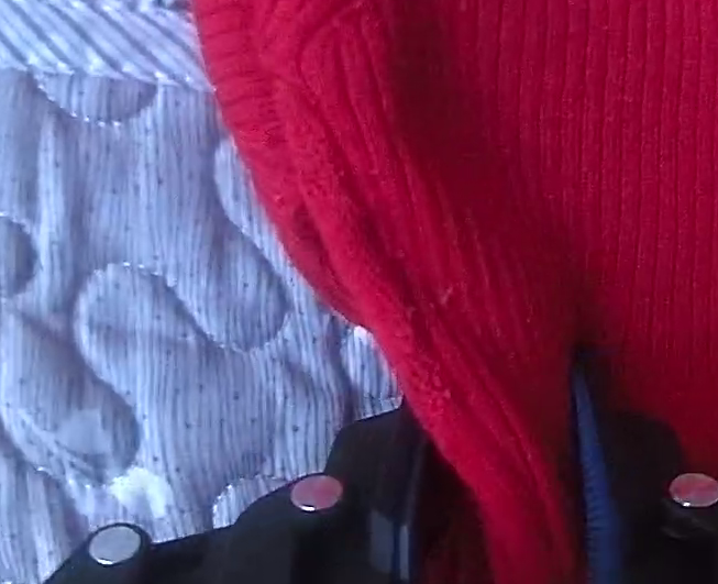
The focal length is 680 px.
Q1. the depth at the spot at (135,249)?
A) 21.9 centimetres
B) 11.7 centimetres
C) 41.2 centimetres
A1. B

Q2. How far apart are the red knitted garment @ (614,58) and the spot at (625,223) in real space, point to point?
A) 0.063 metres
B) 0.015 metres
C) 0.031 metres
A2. C

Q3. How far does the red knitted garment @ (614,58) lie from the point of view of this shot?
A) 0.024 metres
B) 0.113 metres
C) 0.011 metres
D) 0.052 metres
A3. B

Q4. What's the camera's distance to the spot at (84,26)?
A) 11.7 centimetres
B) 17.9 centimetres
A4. A

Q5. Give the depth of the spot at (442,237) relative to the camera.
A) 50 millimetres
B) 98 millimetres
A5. B

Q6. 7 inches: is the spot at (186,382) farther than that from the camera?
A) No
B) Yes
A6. A

